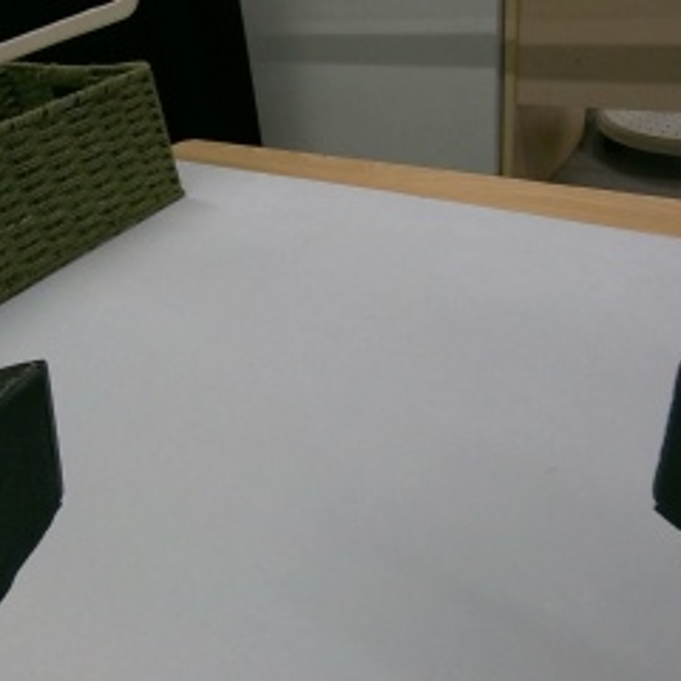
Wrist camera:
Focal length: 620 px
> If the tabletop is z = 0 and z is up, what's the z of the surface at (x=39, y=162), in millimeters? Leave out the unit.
86
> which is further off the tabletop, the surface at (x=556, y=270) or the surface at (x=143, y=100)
surface at (x=143, y=100)
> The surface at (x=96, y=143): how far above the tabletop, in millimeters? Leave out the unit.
81
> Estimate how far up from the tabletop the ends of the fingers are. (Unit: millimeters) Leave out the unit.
152
